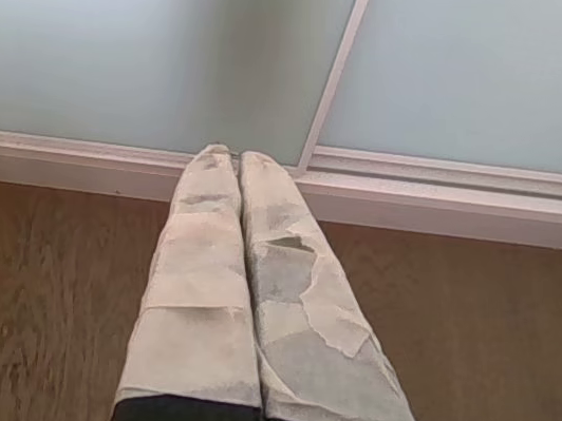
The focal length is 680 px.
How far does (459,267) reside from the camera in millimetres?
931

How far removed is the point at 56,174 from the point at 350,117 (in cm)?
37.3

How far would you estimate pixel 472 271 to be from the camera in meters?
0.931

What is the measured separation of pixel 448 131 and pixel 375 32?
0.573 feet

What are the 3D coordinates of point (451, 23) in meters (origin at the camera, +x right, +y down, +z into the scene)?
(0.160, -0.180, 0.685)

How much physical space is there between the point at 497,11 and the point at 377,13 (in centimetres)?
10.9

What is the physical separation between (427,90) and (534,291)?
0.341m

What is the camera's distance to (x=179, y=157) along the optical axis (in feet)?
2.752

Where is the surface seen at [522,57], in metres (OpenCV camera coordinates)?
(0.236, -0.153, 0.723)

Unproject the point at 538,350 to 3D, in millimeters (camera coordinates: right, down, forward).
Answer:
(310, 173, 894)

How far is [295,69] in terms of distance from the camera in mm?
727

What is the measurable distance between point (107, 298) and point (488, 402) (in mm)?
464

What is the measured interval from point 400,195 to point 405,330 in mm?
168

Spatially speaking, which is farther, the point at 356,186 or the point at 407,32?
the point at 356,186

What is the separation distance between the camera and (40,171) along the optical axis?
33.07 inches

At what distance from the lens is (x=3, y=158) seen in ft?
2.684

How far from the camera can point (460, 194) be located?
0.900 m

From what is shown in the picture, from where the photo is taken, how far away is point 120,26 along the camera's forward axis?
673 millimetres

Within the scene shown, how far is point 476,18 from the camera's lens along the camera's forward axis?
0.681 metres
